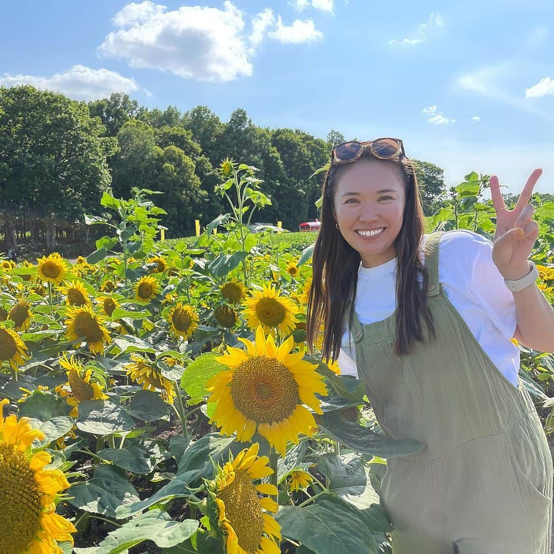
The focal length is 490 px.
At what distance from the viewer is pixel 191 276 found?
11.0 ft

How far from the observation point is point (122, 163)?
36094 mm

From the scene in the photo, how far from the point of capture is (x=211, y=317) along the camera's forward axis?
2.92 metres

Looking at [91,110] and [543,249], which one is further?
[91,110]

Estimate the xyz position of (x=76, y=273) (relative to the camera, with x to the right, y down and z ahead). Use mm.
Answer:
(-1665, -28, 4039)

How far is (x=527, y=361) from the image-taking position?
139 inches

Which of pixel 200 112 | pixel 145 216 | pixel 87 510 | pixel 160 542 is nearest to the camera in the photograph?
pixel 160 542

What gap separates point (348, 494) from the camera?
4.22 feet

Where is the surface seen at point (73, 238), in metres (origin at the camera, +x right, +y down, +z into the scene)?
(-12.61, -2.36, 30.05)

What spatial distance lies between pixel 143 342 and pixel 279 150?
52.8m

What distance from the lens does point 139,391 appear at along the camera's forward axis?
1.90 m

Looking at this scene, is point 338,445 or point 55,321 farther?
point 55,321

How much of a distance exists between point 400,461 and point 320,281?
64cm

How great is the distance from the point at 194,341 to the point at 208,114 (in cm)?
5109

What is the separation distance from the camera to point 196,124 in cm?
4841

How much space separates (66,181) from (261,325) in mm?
28988

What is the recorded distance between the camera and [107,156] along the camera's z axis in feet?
107

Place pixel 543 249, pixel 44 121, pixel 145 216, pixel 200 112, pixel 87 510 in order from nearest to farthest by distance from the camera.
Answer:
1. pixel 87 510
2. pixel 145 216
3. pixel 543 249
4. pixel 44 121
5. pixel 200 112

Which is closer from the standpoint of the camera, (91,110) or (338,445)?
(338,445)

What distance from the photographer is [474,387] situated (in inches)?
49.8

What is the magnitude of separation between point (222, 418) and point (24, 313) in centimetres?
177

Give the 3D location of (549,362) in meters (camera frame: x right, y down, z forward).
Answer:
(1.58, 0.50, 2.81)

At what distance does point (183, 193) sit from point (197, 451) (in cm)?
3595
